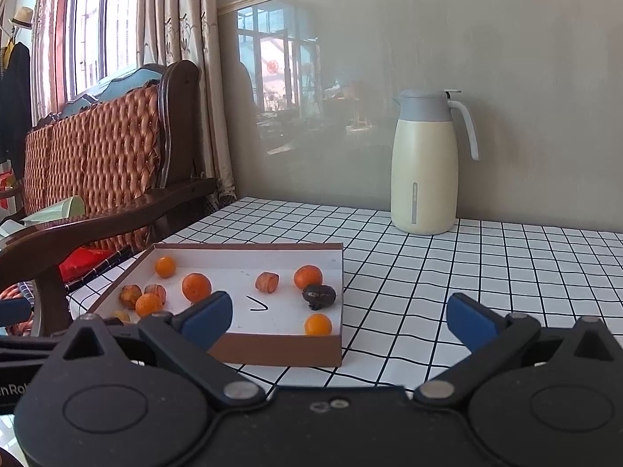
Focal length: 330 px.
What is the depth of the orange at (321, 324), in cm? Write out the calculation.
Real size: about 3.2 cm
Opposite edges: (304, 324), (332, 324)
Size in the image = 332 - 304 = 28 px
Depth = focal length * real size / size in the image = 330 * 3.2 / 28 = 37.7 cm
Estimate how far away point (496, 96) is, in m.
0.608
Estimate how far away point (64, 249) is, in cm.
45.9
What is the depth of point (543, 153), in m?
0.603
